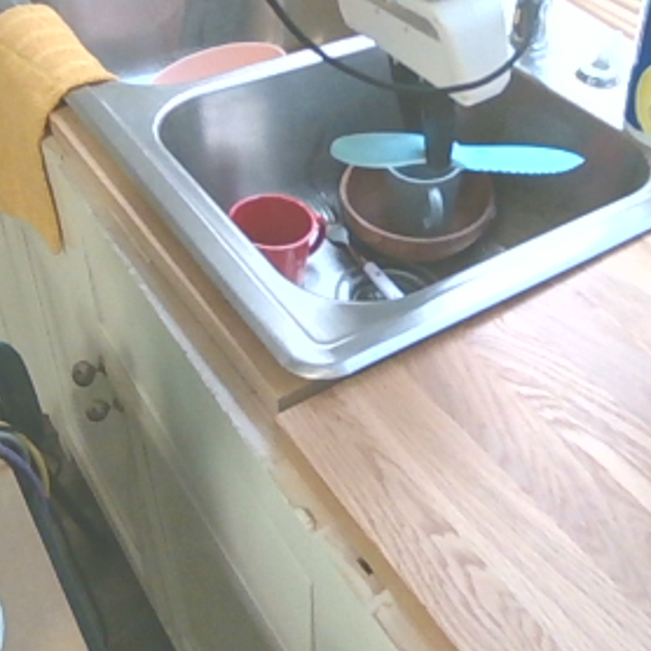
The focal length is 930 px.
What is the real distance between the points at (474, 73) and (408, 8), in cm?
8.3
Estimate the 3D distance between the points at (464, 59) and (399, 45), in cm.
10.1
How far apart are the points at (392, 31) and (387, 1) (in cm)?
2.3
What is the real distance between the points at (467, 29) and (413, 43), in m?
0.08
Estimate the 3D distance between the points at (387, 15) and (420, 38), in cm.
4.9
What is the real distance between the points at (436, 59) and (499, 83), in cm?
5.0
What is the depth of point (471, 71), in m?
0.60
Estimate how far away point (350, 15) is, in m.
0.76
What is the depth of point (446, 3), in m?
0.59
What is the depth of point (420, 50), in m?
0.66
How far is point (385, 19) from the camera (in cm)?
69.5
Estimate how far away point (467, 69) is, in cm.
60.1
